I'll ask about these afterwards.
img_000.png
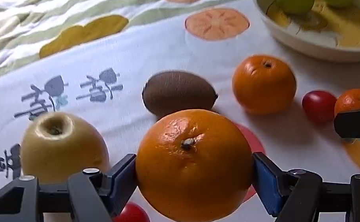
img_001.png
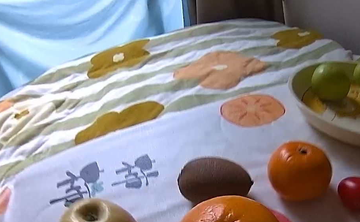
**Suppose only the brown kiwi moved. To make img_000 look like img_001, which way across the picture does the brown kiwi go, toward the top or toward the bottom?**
Toward the bottom.

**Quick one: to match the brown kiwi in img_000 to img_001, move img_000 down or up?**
Down.

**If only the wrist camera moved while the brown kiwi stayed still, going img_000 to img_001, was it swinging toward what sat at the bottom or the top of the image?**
The top.

